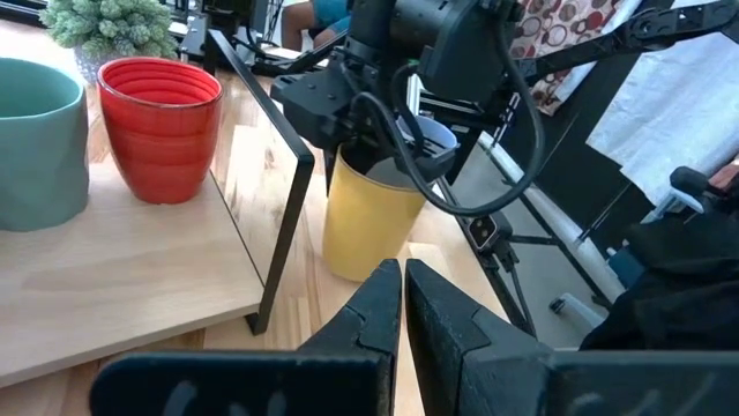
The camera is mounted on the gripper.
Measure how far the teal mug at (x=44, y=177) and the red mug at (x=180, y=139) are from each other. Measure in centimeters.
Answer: Just about 8.9 cm.
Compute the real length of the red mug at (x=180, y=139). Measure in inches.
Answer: Around 4.8 in long.
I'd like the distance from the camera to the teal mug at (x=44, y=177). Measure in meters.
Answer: It's 0.252 m away.
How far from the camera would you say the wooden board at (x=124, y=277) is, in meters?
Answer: 0.269 m, roughly.
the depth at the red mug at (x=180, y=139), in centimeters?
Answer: Its depth is about 28.7 cm.
